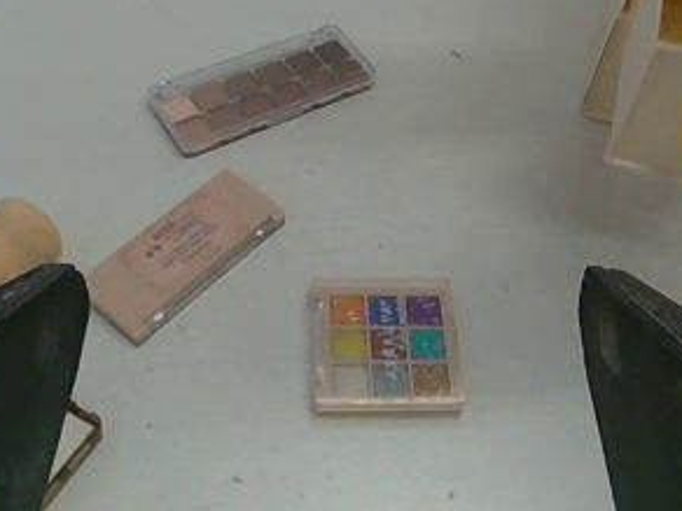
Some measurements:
If the glossy nine-pan palette near [216, 106] were nudged slightly to the right from the camera's view, would the glossy nine-pan palette near [216, 106] and the small bright palette near [386, 334] end up closer together or further apart?
Answer:
closer together
If the glossy nine-pan palette near [216, 106] were pushed toward the left edge of the photo, would it get horizontally farther from the small bright palette near [386, 334]?
Answer:
yes
Once the picture is rotated 180 degrees, which would have the larger top-origin y pixel value, the glossy nine-pan palette near [216, 106] or the small bright palette near [386, 334]?
Answer:
the glossy nine-pan palette
If this photo were turned upside down, which would then appear higher in it: the small bright palette near [386, 334] or the glossy nine-pan palette near [216, 106]?
Answer:
the small bright palette
